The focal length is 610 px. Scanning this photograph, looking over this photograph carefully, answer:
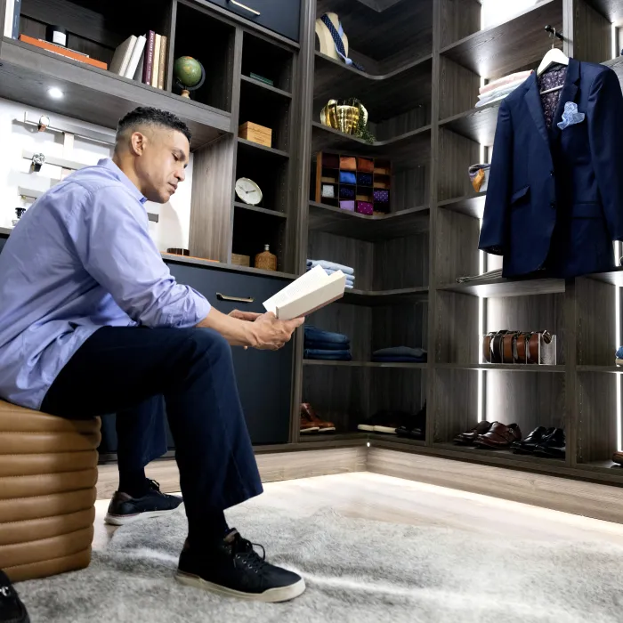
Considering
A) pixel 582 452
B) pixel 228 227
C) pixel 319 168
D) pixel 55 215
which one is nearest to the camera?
pixel 55 215

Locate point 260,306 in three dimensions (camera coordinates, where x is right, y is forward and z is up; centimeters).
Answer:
(-23, 276, 2)

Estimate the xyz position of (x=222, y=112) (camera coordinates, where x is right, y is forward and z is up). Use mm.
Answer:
(-413, 2811, 919)

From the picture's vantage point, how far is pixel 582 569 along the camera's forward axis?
5.00 feet

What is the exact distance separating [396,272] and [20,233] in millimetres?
2635

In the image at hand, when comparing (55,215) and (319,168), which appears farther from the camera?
(319,168)

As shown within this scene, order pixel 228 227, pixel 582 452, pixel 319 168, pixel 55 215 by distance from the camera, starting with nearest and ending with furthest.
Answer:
1. pixel 55 215
2. pixel 582 452
3. pixel 228 227
4. pixel 319 168

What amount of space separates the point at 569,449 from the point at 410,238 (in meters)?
1.72

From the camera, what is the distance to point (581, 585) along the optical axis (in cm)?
140

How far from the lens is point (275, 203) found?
320 cm

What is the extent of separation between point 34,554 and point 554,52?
2.61m

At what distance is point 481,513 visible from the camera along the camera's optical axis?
221cm

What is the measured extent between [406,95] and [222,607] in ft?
10.2

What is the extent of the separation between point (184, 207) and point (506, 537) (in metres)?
2.14

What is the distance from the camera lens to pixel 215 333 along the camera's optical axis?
4.46 feet

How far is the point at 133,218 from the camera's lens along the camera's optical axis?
4.57ft

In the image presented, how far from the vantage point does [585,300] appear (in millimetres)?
2447

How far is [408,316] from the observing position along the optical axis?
3646 millimetres

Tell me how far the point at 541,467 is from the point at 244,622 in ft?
5.39

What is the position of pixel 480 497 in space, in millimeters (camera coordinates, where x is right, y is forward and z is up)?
(710, 2559, -781)

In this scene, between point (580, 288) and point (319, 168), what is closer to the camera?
point (580, 288)

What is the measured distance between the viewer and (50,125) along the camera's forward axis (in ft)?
8.75

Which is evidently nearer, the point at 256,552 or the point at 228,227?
the point at 256,552
